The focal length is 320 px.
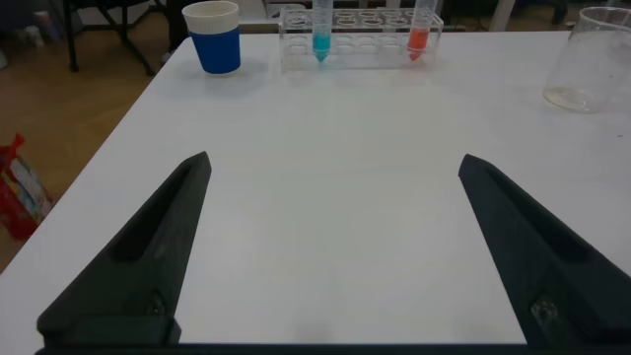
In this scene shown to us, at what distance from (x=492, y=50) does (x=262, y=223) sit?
0.528 m

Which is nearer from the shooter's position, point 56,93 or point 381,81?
point 381,81

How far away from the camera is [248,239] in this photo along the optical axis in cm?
27.0

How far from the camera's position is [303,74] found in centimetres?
49.2

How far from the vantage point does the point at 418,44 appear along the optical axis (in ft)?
1.577

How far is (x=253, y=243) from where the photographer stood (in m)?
0.267

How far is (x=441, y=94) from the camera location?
44.6cm

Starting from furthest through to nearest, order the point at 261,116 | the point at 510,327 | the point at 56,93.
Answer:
the point at 56,93 > the point at 261,116 > the point at 510,327

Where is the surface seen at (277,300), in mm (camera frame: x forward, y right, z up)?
(231, -24, -90)

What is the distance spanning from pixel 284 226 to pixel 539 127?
1.106 ft

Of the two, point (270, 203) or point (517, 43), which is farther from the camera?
point (517, 43)

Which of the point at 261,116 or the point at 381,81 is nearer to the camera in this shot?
the point at 261,116

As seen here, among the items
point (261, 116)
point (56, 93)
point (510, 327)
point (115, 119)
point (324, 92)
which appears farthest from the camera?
point (56, 93)

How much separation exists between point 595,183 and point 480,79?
8.93 inches

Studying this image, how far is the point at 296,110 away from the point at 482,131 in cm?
23.0

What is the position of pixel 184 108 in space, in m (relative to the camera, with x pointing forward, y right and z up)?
(0.421, -0.166, 0.090)

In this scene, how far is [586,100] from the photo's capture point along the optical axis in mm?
392

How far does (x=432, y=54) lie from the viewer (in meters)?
0.514

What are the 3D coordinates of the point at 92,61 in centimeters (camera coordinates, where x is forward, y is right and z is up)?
(226.8, -156.9, 82.7)

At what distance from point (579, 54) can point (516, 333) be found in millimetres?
350

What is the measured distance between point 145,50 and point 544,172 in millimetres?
2717

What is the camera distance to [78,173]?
1.408 m

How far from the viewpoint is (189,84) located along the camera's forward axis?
0.472 m
